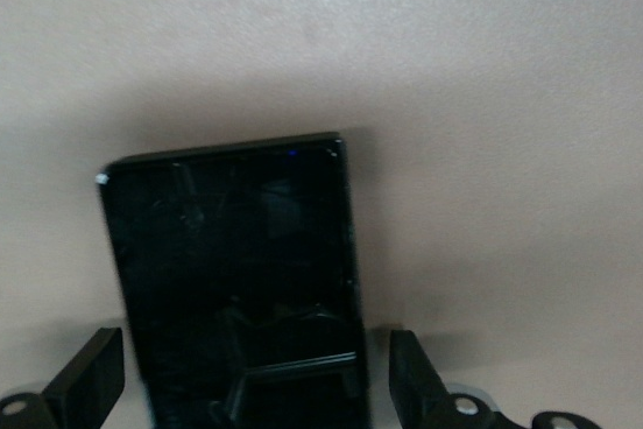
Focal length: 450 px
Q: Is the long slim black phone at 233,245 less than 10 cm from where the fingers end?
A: yes
